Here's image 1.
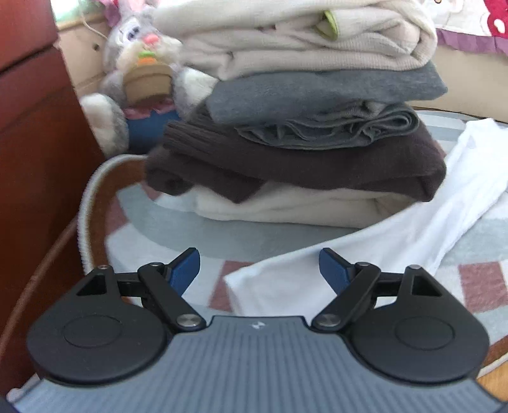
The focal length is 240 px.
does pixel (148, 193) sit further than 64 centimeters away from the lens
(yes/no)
no

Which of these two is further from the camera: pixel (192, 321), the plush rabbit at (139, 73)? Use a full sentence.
Comparing pixel (192, 321) with the plush rabbit at (139, 73), the object at greater depth is the plush rabbit at (139, 73).

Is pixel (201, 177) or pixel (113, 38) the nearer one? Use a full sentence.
Of pixel (201, 177) and pixel (113, 38), nearest the camera position is pixel (201, 177).

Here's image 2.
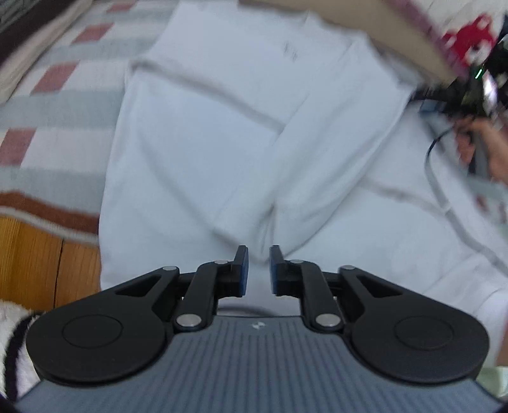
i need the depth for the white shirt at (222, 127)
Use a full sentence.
From the lens, the white shirt at (222, 127) is about 24.7 centimeters away.

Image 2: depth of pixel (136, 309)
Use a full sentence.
The estimated depth of pixel (136, 309) from the camera is 6.1 centimeters.

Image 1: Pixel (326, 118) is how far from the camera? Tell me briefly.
Pixel (326, 118) is at a depth of 15.8 centimeters.

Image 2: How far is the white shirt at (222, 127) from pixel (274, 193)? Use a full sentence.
The Euclidean distance from the white shirt at (222, 127) to pixel (274, 193) measures 9.1 centimeters.

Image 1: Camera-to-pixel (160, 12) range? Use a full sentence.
From where the picture was taken, pixel (160, 12) is about 12.8 centimeters away.

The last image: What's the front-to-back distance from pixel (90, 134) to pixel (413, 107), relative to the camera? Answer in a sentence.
The depth of pixel (413, 107) minus the depth of pixel (90, 134) comes out to 20.4 centimeters.

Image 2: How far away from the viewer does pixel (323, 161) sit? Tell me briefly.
From the lens, pixel (323, 161) is about 26.2 centimeters away.

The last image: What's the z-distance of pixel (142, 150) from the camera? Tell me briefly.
Looking through the camera, pixel (142, 150) is about 21.3 centimeters away.

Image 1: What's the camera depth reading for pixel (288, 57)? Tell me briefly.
The camera sees pixel (288, 57) at a depth of 13.6 centimeters.

